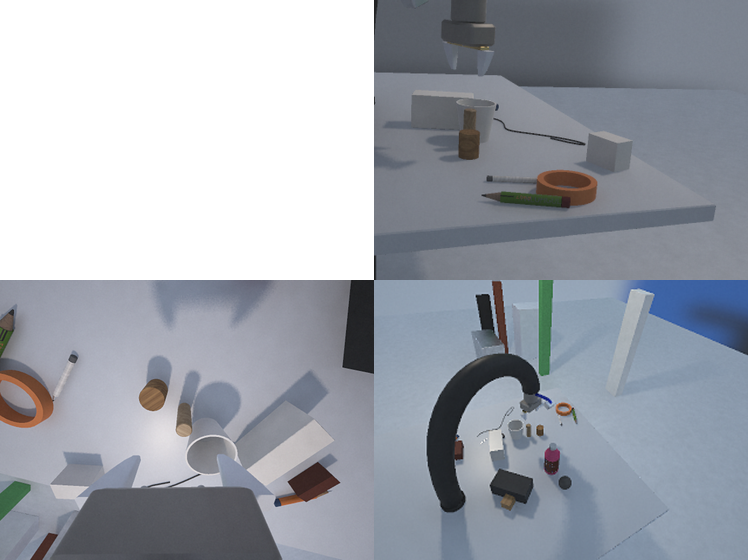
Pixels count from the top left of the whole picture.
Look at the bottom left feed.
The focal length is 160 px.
Input: how far the roll of tape from gripper fingers
(Unit: centimetres) Digits only.
Output: 26.8
Input: Looking at the gripper, is the cup off to its left or its right?
Output: right
Input: How far does the TCP still need to travel forward to reach the level of the pen at (64,376) (centimetres)? Digits only.
Output: 13.9
Input: Relative to the hand, does the block at (281,442) fall on the left or right?
Output: right
